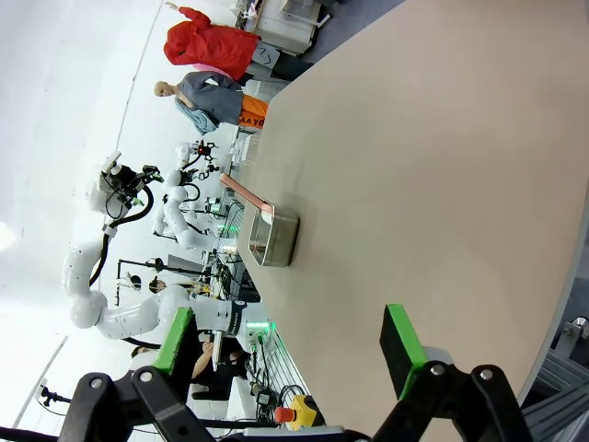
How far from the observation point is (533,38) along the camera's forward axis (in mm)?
194

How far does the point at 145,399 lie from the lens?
0.296ft

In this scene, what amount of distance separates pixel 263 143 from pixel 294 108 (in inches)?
13.46

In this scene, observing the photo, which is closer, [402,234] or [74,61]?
[402,234]

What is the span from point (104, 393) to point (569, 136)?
0.951ft

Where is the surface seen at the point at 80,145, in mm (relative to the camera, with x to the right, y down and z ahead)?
(-2862, -1103, 3711)

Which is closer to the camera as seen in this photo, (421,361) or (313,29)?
(421,361)

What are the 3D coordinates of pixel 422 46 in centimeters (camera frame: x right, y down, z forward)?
(15.6, -22.2, 34.7)

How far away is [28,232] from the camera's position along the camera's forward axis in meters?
3.646

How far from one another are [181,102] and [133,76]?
1.568 meters

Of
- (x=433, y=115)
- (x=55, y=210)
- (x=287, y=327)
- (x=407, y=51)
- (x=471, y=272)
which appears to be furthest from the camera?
(x=55, y=210)

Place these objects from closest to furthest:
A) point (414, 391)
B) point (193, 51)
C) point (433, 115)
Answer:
point (414, 391) → point (433, 115) → point (193, 51)

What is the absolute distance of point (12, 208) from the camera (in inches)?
137.28

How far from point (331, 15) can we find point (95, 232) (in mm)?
4098

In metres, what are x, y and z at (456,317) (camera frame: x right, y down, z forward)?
(0.133, 0.074, 0.248)

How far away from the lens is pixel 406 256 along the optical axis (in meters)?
0.329

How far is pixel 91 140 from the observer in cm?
375.6

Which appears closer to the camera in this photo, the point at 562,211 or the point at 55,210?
the point at 562,211

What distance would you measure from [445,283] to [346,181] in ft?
0.838

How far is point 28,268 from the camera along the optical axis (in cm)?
371.4

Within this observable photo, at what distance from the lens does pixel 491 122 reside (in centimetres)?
24.0

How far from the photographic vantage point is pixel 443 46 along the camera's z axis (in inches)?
12.17

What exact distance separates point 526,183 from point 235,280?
223.2 cm
